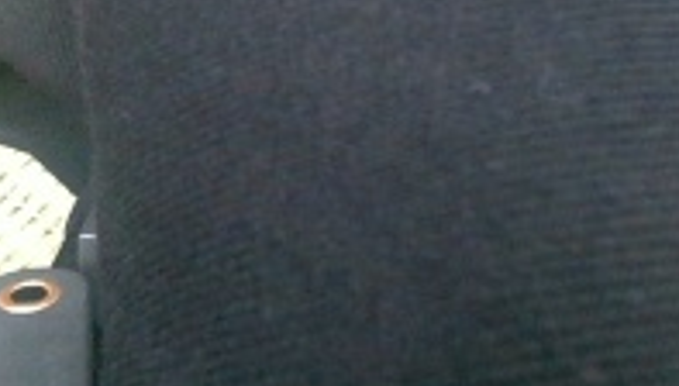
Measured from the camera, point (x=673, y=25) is 0.063 m away.
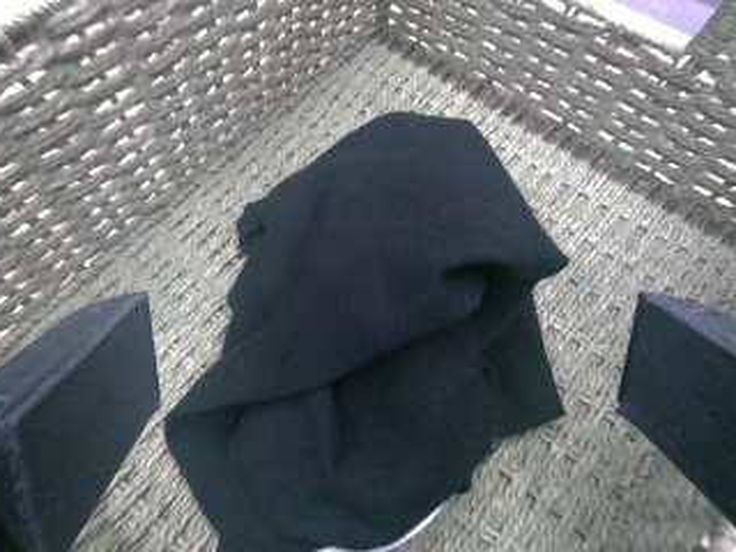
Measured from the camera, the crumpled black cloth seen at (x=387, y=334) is 0.156 m away.
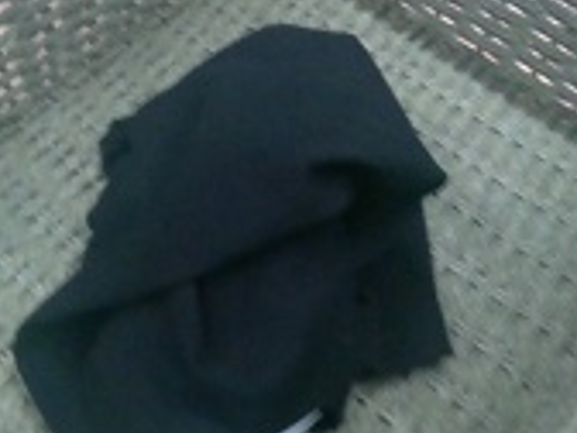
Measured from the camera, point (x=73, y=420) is 0.246 m away.
